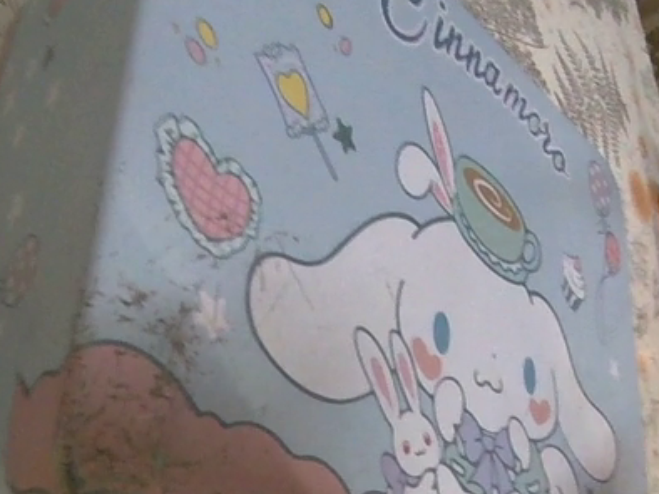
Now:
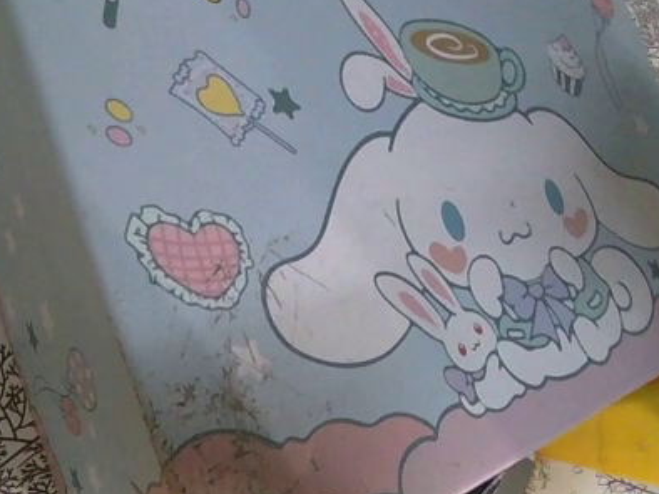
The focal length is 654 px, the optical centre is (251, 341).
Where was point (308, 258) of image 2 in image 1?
moved
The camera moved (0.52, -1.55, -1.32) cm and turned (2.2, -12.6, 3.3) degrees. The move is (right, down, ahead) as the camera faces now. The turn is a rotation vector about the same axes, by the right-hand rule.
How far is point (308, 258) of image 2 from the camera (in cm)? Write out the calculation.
Match in image 1: it moved, so can't triangulate
Depth ≈ 10.7 cm
